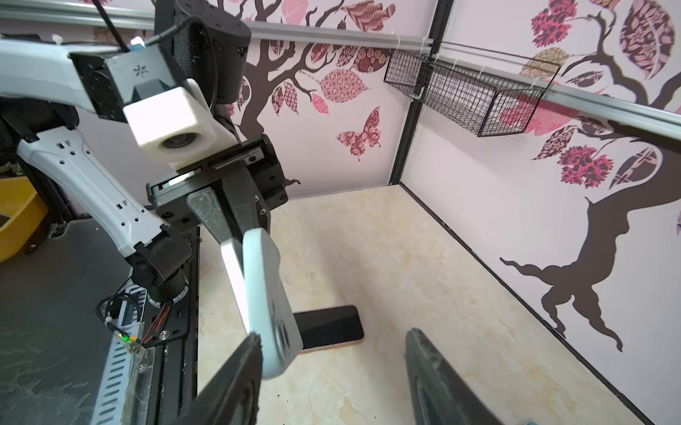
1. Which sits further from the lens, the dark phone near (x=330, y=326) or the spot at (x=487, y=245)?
The spot at (x=487, y=245) sits farther back.
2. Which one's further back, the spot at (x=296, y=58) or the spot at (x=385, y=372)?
the spot at (x=296, y=58)
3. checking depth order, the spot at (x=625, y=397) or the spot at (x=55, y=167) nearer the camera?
That would be the spot at (x=55, y=167).
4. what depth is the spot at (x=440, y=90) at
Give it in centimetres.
The depth is 77.1 cm.
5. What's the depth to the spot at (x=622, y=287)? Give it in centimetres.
Looks like 50.1 cm.
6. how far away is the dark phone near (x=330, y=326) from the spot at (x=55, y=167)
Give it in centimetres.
It's about 49.1 cm.
